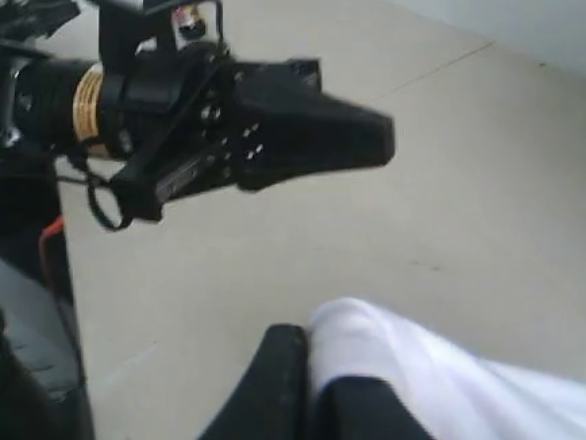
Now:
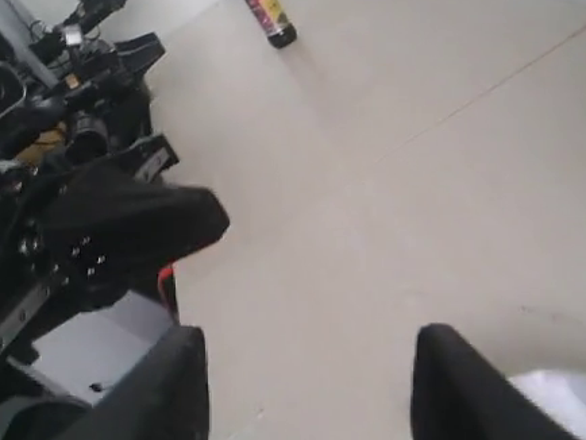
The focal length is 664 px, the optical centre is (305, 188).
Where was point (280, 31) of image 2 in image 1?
[192, 23]
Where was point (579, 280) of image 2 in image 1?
[460, 241]
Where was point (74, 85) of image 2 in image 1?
out of view
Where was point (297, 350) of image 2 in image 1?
[196, 292]
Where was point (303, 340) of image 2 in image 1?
[202, 284]
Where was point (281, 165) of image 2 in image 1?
hidden
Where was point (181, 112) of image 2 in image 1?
hidden
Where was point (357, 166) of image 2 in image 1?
hidden
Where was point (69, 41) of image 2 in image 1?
out of view
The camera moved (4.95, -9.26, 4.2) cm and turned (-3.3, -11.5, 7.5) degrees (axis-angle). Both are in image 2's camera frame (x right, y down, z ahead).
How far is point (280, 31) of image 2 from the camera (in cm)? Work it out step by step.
In image 1: (192, 23)
Lens distortion: small
Without the rotation = (192, 23) rotated by (3.3, 11.5, -7.5) degrees = (302, -8)
Shift in y = -8 - 31 = -39 px
Pixels from centre = -8 - 188 = -196 px
Depth = (focal length × move down - pixels from centre × move ahead) / shift = (664 × (-9.26) - (-196) × 4.2) / (-39) = (-6148.64 - (-823.2)) / (-39) = -5325.44 / (-39) = 136.5 cm
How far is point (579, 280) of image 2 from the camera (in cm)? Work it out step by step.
In image 1: (460, 241)
Lens distortion: small
Without the rotation = (460, 241) rotated by (3.3, 11.5, -7.5) degrees = (612, 174)
Shift in y = 174 - 280 = -106 px
Pixels from centre = 174 - 188 = -14 px
Depth = (focal length × move down - pixels from centre × move ahead) / shift = (664 × (-9.26) - (-14) × 4.2) / (-106) = (-6148.64 - (-58.8)) / (-106) = -6089.84 / (-106) = 57.5 cm
